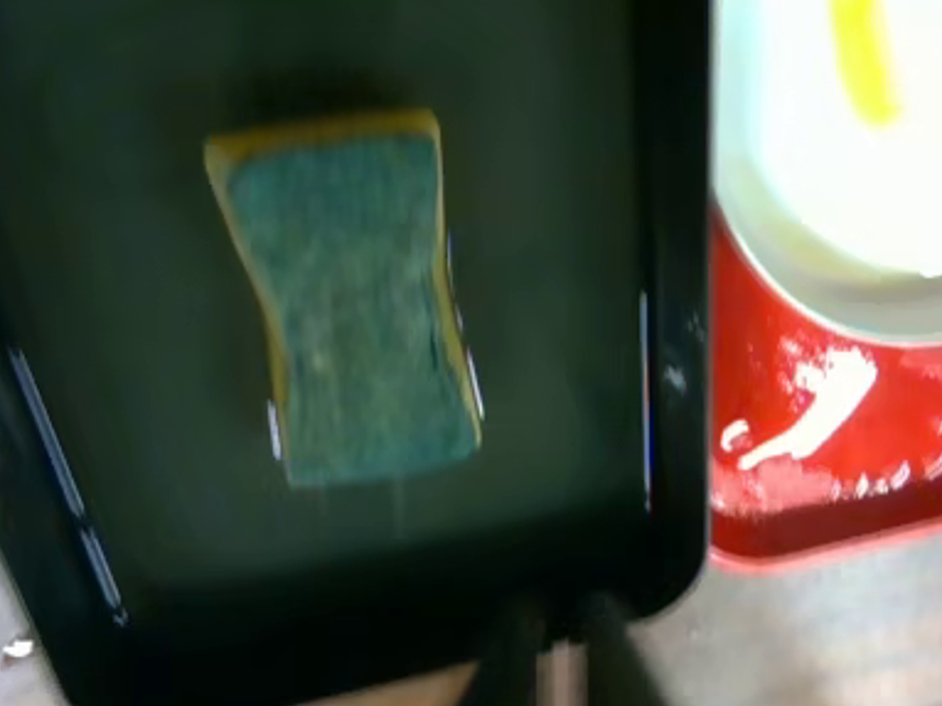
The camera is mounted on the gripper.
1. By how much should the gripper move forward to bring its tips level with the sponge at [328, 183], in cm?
11.7 centimetres
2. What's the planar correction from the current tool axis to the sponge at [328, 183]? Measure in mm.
left by 56 millimetres and up by 25 millimetres
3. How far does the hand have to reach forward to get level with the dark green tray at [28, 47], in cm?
12.6 centimetres
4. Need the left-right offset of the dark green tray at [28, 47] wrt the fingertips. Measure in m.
left by 0.125 metres
